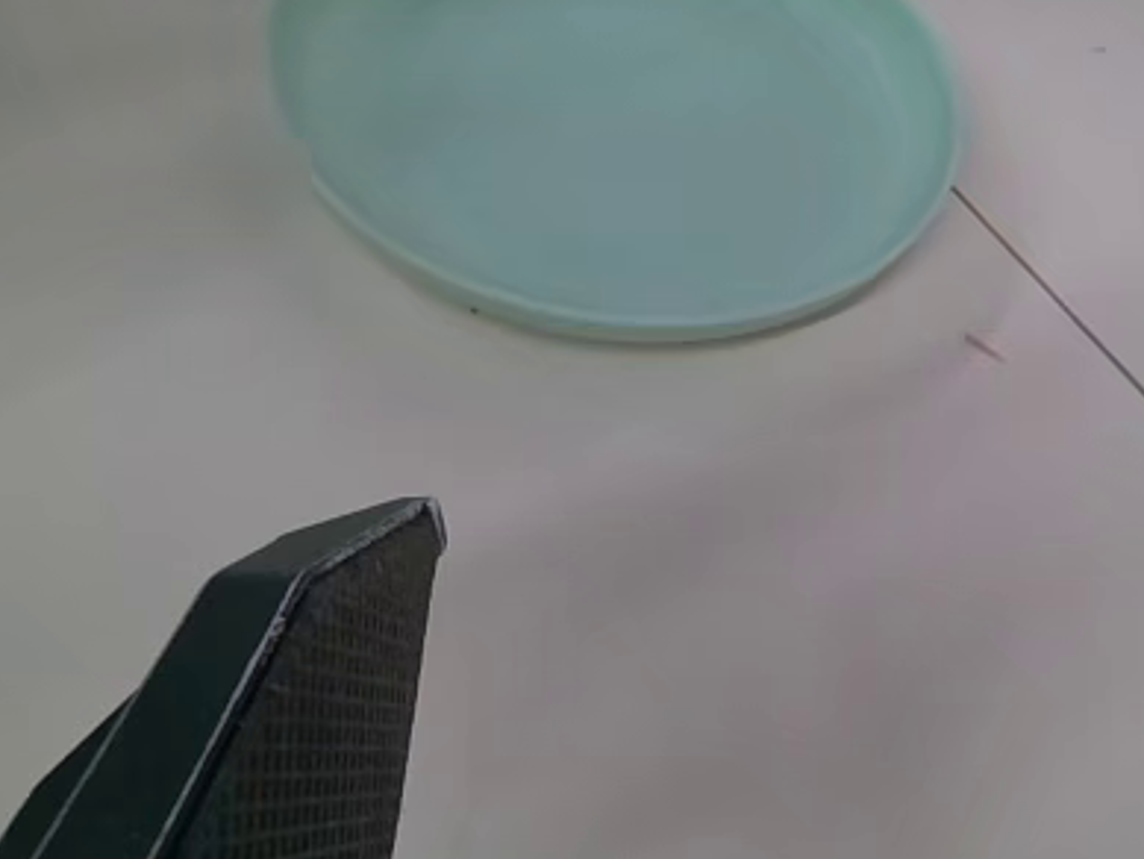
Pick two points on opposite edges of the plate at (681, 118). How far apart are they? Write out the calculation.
True span ≈ 19.8 cm
Endpoints: (271, 16), (950, 185)
Apparent span = √((950 − 271)² + (185 − 16)²) = 700 px
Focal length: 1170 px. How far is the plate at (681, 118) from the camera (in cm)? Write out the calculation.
Depth = focal length × true span / apparent span = 1170 × 19.8 / 700 = 33.1 cm
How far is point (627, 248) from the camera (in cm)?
31.7
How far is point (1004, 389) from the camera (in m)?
0.323
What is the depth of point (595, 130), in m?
0.346
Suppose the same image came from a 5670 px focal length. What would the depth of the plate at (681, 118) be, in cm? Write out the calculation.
Depth = focal length × true span / apparent span = 5670 × 19.8 / 700 = 160.4 cm
